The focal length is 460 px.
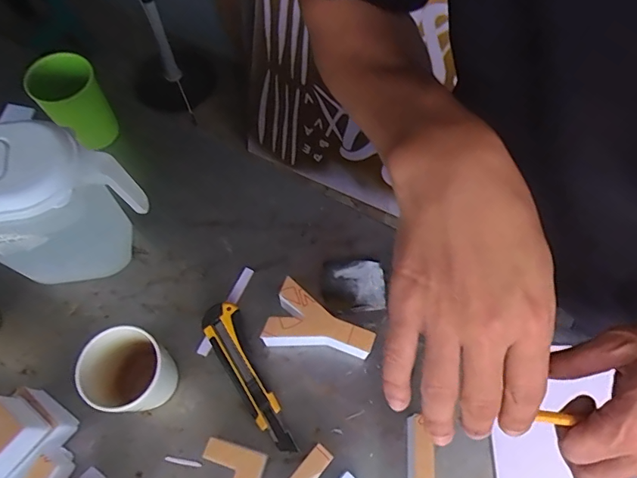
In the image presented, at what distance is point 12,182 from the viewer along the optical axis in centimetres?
37.8

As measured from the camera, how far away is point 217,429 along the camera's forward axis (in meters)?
0.472

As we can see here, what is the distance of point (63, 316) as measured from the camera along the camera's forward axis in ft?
1.734

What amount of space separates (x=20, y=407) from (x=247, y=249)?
26.9 cm

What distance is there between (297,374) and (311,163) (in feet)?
3.203

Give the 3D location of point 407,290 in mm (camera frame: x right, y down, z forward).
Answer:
(46, 27, 238)

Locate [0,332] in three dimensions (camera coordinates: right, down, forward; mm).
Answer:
(-357, 105, 519)

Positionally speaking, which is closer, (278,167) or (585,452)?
(585,452)

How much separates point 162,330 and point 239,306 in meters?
0.088

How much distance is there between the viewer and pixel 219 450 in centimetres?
43.0

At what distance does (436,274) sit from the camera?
0.231m

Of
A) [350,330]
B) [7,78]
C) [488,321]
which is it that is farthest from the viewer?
[7,78]

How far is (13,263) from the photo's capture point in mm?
476

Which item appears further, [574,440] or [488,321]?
[574,440]

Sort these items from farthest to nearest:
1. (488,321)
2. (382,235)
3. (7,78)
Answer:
(7,78) > (382,235) > (488,321)

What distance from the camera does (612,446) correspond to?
276 millimetres

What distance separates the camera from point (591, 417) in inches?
11.39

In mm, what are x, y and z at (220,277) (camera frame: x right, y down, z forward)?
(-115, 46, 542)

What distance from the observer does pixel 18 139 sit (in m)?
0.393

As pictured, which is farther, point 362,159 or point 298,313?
point 362,159

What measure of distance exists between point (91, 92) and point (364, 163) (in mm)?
880

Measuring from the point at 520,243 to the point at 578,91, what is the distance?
0.267 feet

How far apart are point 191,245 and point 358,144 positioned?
0.831m
